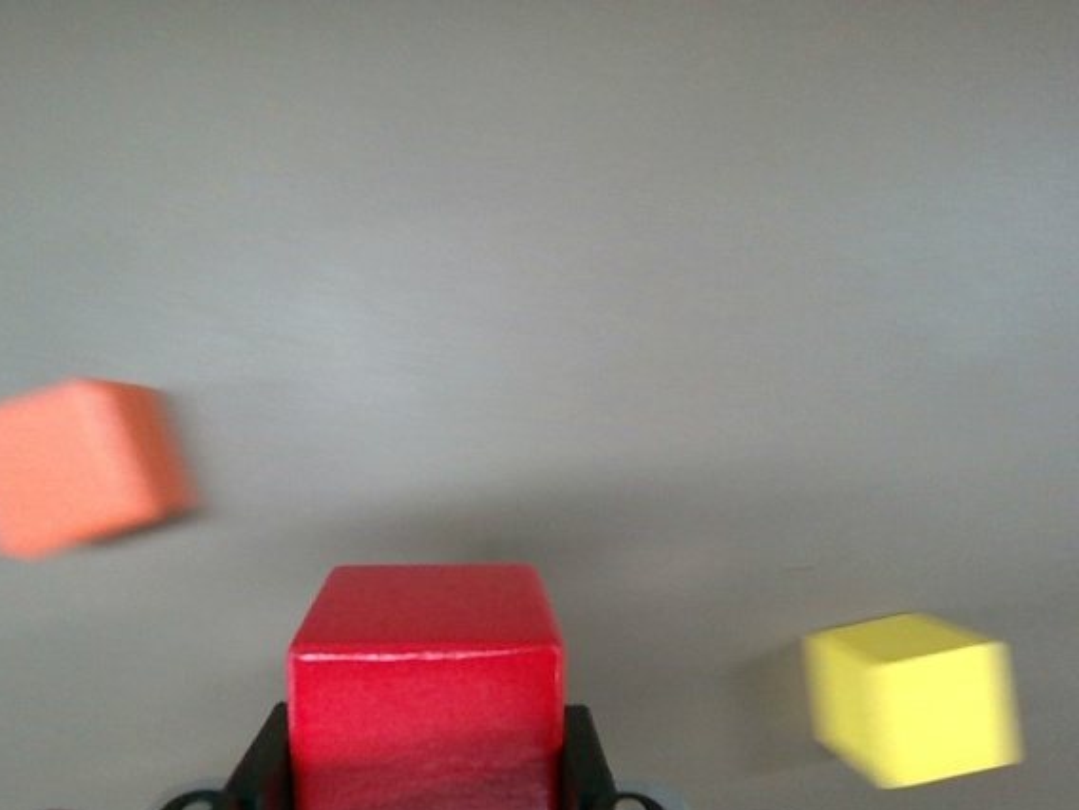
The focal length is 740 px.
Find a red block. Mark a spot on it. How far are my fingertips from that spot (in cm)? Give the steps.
Where the fingertips would meet: at (430, 743), depth ≈ 16.4 cm
Red block: at (426, 712), depth ≈ 13.0 cm
Forward = object depth − fingertip depth = 13.0 − 16.4 = -3.4 cm
Right of the fingertips ≈ 0.1 cm
Down from the fingertips ≈ -1.9 cm
Straight-line distance = √(forward² + right² + down²) = √((-3.4)² + 0.1² + (-1.9)²) = 3.9 cm
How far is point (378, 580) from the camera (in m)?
0.166
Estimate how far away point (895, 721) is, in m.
0.270
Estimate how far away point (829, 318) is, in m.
0.312
